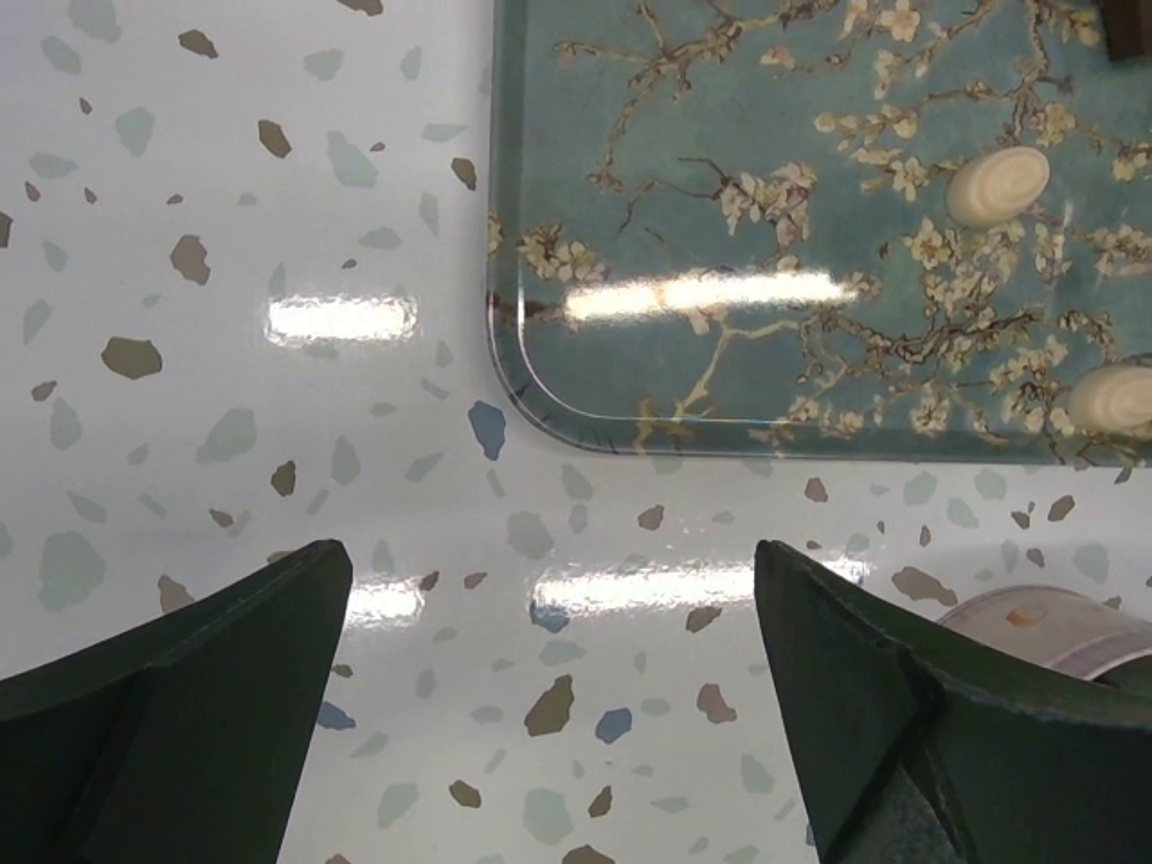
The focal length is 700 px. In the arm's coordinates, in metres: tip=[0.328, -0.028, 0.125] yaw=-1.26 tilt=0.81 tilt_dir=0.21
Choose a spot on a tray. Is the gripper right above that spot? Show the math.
Tray: at (733, 270)
Going straight down, the gripper lands at: (527, 493)
Error right in the picture ≈ 0.075 m
Error up in the picture ≈ 0.083 m
Picture right, in the arm's axes = (cos(yaw), sin(yaw)) = (cos(-1.26), sin(-1.26)) = (0.306, -0.952)
Picture up, in the arm's axes = (-sin(yaw), cos(yaw)) = (0.952, 0.306)
Move = error right × picture right + error up × picture up = 0.075 × (0.306, -0.952) + 0.083 × (0.952, 0.306) = (0.102, -0.046) m
New position = tip + move = (0.328, -0.028) + (0.102, -0.046) = (0.430, -0.074) m
Distance to move = √(0.102² + (-0.046)²) = 0.112 m
Lined up (within 0.02 m)? 0.112 ≥ 0.02, so no
